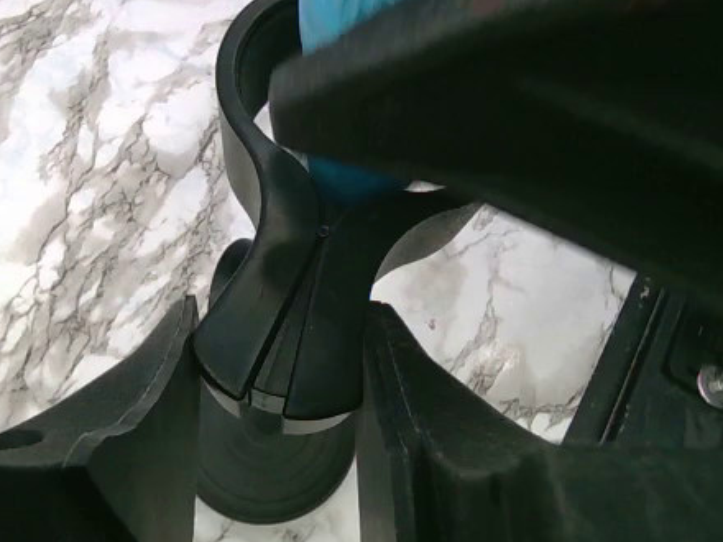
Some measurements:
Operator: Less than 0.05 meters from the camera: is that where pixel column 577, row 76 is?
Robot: No
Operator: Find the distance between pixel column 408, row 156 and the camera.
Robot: Seen from the camera, pixel column 408, row 156 lies at a depth of 0.093 meters.
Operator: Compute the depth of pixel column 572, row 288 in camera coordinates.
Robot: The camera's distance to pixel column 572, row 288 comes out to 0.459 meters.
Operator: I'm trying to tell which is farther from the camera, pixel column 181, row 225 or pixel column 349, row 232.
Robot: Of the pair pixel column 181, row 225 and pixel column 349, row 232, the one farther out is pixel column 181, row 225.
